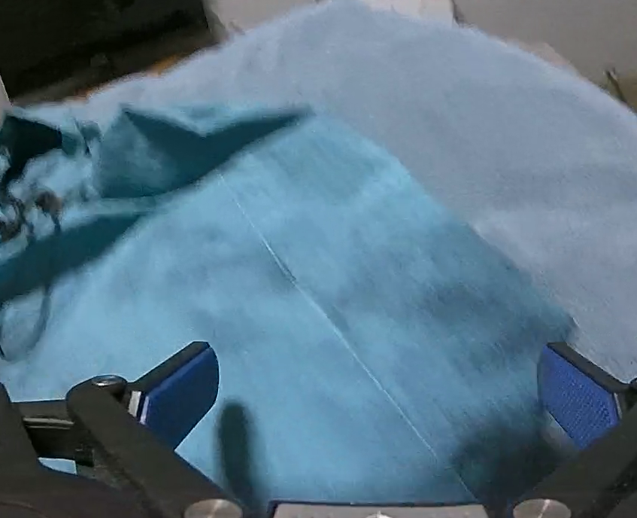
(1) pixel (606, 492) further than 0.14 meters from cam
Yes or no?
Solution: No.
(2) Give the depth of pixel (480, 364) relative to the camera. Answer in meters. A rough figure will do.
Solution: Looks like 0.16 meters.
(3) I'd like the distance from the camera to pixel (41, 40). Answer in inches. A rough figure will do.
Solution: I'd estimate 63 inches.
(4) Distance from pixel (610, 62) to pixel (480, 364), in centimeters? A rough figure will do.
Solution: The distance is about 190 centimeters.
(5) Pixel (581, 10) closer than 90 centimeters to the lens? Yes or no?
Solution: No.
